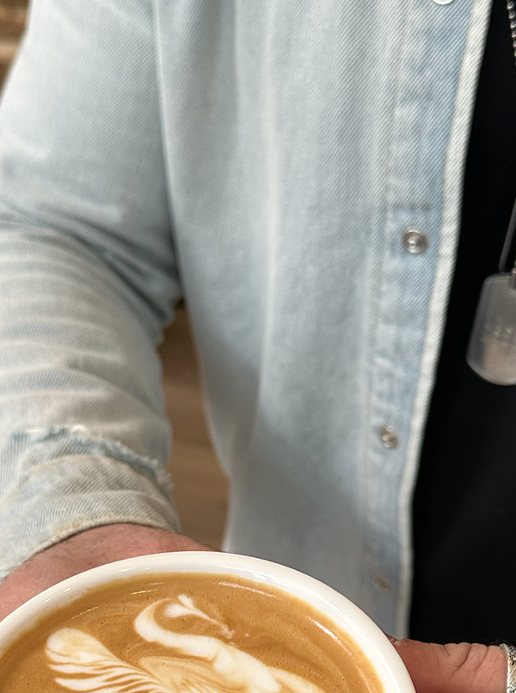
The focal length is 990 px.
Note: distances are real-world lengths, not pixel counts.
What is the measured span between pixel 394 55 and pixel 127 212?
0.27m

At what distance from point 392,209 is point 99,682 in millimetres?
429

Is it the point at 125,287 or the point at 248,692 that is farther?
the point at 125,287

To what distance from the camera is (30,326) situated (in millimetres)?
772

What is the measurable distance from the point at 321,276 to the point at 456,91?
0.17 m

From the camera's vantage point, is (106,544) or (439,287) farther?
(439,287)

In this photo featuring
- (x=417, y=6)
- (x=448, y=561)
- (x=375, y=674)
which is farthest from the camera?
(x=448, y=561)

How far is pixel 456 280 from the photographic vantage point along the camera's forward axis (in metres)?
0.83

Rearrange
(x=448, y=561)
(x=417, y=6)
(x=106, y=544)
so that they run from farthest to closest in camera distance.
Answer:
(x=448, y=561) → (x=417, y=6) → (x=106, y=544)

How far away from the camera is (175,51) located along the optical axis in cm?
82

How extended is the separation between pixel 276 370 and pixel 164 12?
0.99 ft

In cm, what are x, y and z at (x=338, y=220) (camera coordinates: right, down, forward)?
(6, -10, 81)

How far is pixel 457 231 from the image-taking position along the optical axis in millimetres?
765

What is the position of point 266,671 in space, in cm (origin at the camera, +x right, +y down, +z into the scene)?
(0, 18, 54)

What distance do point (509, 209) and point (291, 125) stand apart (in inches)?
7.2

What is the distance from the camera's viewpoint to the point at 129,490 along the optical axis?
68 cm

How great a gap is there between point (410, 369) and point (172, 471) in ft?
5.58

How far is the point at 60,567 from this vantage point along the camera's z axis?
2.00 feet

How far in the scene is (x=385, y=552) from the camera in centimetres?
87

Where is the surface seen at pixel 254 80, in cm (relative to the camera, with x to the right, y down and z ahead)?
(0, -21, 84)

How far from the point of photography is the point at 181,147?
856 mm

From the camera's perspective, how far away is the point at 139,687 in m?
0.53

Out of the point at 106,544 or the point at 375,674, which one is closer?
the point at 375,674
